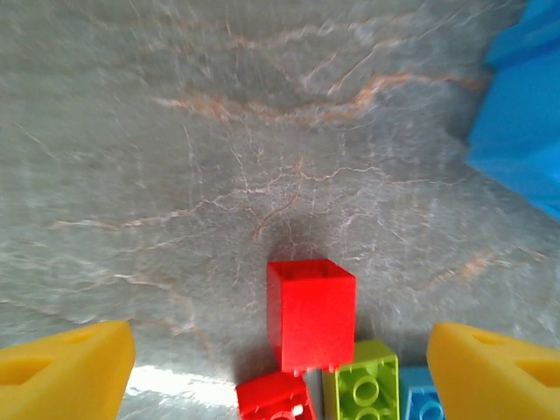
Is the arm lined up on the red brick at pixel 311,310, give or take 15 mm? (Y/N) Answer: N
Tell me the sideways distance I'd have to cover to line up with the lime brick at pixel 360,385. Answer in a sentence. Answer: Measured left/right from the fingertips, the lime brick at pixel 360,385 sits 40 mm to the right.
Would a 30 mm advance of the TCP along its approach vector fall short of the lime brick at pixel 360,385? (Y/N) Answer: Y
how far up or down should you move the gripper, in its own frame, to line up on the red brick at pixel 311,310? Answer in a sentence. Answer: The up/down move of the end effector in its own frame that lines it up with the red brick at pixel 311,310 is 25 mm down.
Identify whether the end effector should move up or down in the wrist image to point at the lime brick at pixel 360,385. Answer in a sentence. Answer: Going by the hand-eye camera, the hand must shift toward the lime brick at pixel 360,385 down.
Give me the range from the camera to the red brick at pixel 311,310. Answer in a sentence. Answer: The photo places the red brick at pixel 311,310 at a depth of 140 mm.
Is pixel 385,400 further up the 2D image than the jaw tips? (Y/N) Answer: N.
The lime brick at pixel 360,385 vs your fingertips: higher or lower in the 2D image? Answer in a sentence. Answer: The lime brick at pixel 360,385 is lower in the 2D image.
